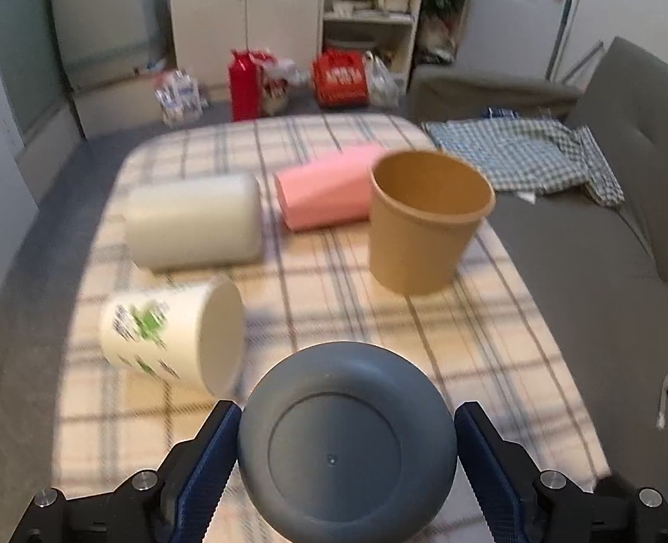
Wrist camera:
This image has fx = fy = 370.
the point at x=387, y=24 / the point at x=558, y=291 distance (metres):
1.790
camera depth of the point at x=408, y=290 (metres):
0.281
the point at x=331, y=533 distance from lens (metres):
0.081
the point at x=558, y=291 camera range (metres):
0.574
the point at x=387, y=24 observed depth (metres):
1.684
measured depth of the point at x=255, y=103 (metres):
1.473
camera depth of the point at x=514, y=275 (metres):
0.309
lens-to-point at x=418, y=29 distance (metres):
1.752
